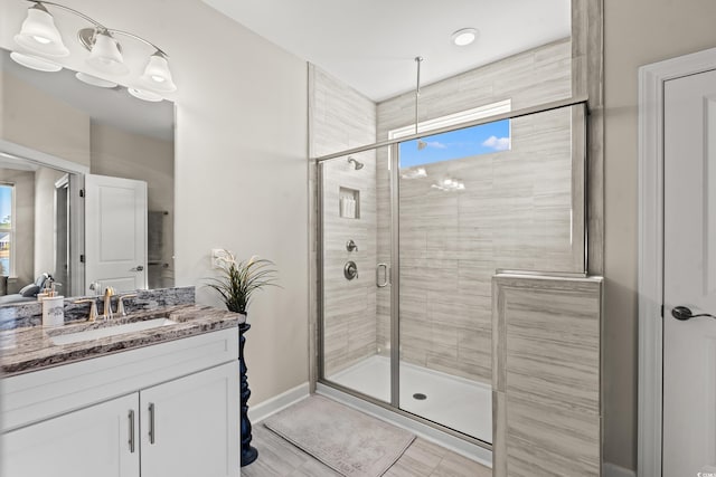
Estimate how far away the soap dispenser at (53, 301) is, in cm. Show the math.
Edges: (52, 281), (52, 327)
Real span ≈ 20.1 cm
Span in the image = 327 - 281 = 46 px
Focal length ≈ 330 px
Depth = focal length × real span / span in the image = 330 × 20.1 / 46 = 144.2 cm
